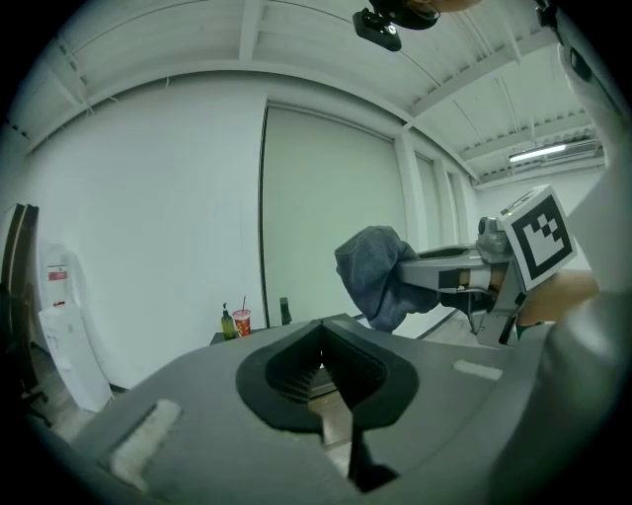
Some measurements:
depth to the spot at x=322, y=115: 115.0 cm
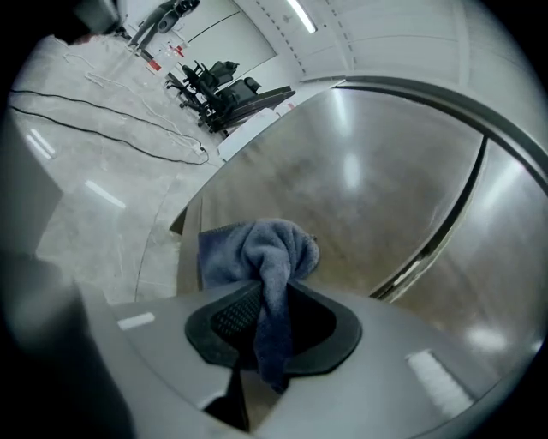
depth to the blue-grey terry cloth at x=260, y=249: 10.4 cm
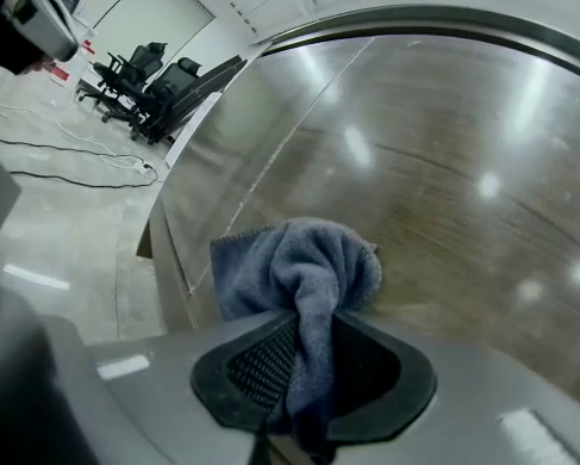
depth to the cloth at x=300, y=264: 10.7 cm
